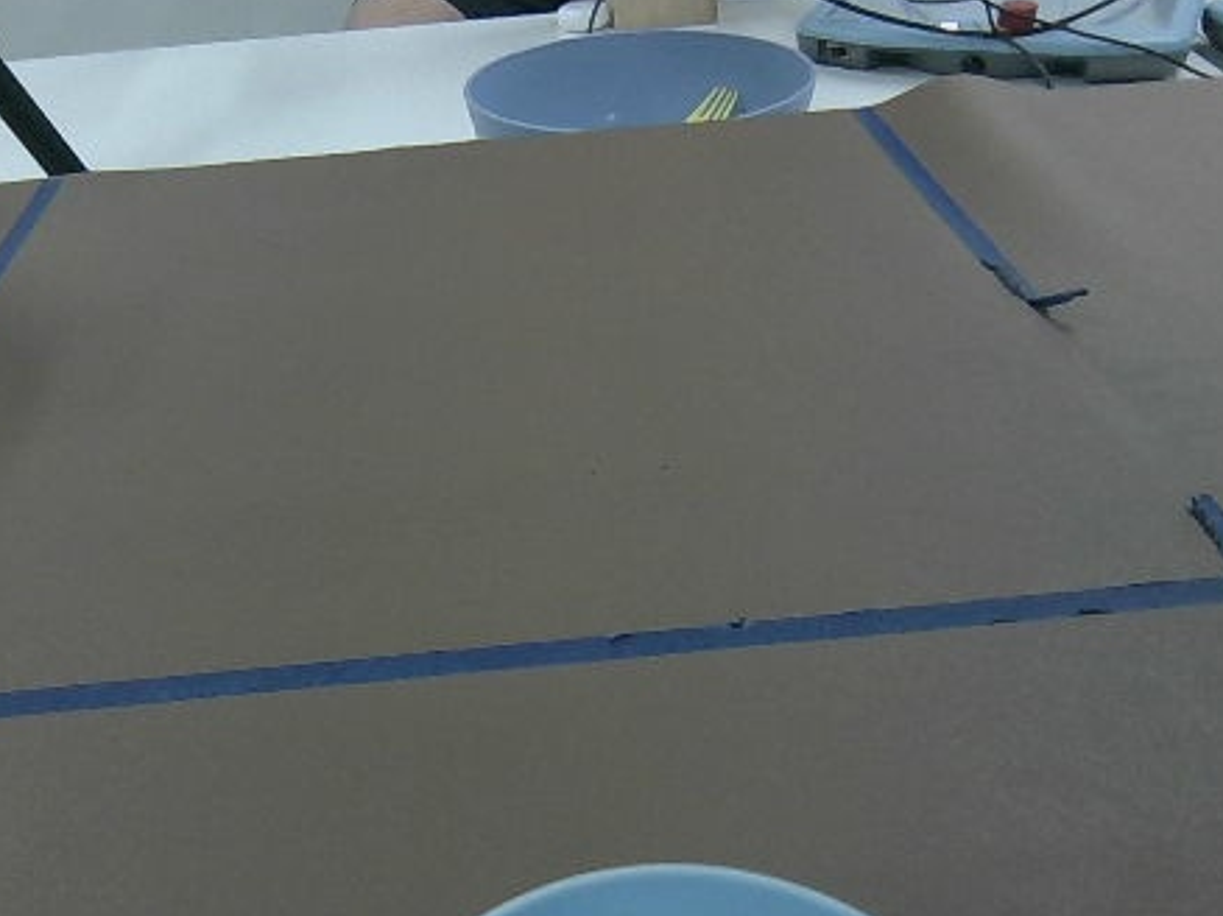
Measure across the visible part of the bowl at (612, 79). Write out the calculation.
Actual span ≈ 19.6 cm
Opposite edges: (464, 92), (809, 64)
Apparent span = √((809 - 464)² + (92 - 64)²) = 346 px
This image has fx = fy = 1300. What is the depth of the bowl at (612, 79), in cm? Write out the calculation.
Depth = focal length × actual span / apparent span = 1300 × 19.6 / 346 = 73.6 cm
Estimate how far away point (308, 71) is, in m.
1.12
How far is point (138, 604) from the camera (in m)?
0.36
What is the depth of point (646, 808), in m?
0.28
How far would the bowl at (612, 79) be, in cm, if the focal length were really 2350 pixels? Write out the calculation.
Depth = focal length × actual span / apparent span = 2350 × 19.6 / 346 = 133.1 cm
